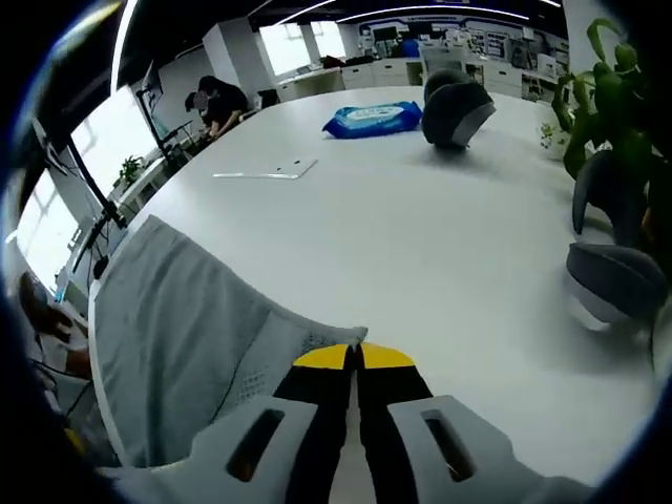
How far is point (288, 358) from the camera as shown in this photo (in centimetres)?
14.4

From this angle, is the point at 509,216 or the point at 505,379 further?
the point at 509,216

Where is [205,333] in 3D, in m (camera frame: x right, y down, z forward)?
(-0.140, 0.087, 0.171)

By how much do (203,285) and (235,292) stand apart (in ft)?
0.193

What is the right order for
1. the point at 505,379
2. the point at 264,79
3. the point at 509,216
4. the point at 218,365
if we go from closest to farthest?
the point at 505,379
the point at 218,365
the point at 509,216
the point at 264,79

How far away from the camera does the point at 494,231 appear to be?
0.567 feet

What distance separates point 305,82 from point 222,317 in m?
3.347

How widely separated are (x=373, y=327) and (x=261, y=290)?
0.354 ft

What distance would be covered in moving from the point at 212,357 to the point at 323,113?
599mm

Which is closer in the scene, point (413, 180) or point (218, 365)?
point (218, 365)

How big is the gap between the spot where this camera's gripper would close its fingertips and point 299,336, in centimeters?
5.8

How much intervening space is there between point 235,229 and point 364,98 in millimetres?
563

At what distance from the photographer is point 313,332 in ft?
0.510

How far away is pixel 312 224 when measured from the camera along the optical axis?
0.770 feet

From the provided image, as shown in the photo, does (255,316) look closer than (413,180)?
Yes

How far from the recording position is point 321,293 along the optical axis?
0.177 meters

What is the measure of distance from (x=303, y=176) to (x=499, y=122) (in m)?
0.403

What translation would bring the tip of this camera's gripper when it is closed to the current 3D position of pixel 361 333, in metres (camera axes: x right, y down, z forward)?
(-0.002, 0.007, 0.018)

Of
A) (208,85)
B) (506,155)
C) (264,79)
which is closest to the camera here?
(506,155)

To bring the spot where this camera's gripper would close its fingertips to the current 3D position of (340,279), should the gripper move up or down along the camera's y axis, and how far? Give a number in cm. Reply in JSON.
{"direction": "up", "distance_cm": 2.6}

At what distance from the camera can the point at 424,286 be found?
0.159 metres

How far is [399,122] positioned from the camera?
1.088 feet

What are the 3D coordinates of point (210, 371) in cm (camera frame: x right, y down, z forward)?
(-12.2, 11.3, 14.4)

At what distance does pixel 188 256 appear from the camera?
258 millimetres

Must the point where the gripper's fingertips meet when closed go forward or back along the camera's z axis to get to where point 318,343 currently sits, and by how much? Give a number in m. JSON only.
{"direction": "forward", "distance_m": 0.020}

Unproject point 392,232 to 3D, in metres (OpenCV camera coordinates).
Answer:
(0.040, -0.011, 0.201)

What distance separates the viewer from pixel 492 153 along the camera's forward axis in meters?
0.253
